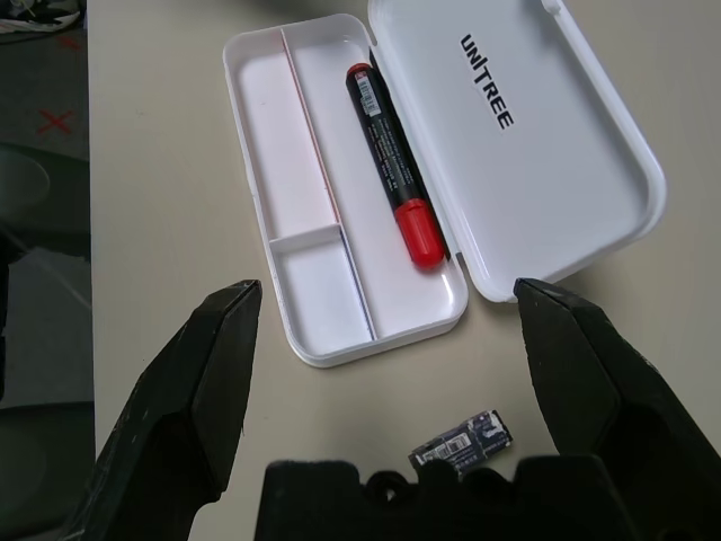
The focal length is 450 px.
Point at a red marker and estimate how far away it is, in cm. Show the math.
Pixel: (391, 158)
Opposite edges: (379, 173), (411, 161)
Apparent size = √((411 − 379)² + (173 − 161)²) = 34 px
Physical size ≈ 1.7 cm
Depth = focal length × physical size / apparent size = 450 × 1.7 / 34 = 22.5 cm
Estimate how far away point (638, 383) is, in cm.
7.6
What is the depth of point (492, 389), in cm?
20.6
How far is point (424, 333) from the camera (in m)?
0.205
